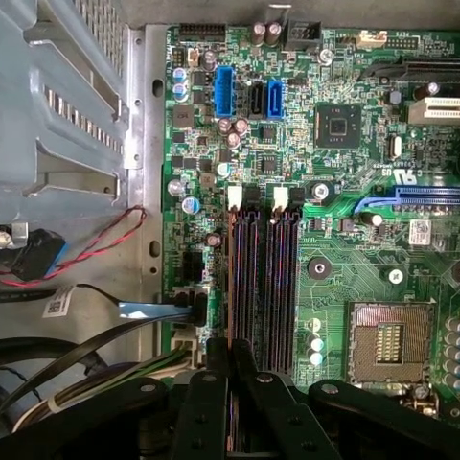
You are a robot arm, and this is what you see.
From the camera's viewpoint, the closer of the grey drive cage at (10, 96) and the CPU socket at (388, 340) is the grey drive cage.
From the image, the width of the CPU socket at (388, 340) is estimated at 1.6 in.
